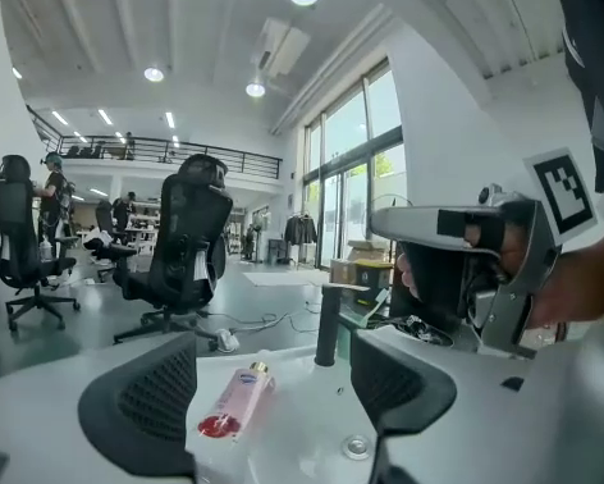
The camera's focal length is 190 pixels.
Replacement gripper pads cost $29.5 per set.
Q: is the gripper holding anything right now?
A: No, the jaws are open and empty
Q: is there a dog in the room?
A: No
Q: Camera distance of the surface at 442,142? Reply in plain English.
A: The surface at 442,142 lies at roughly 2.26 m from the camera.
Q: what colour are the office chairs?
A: Black
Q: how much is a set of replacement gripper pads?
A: $29.5
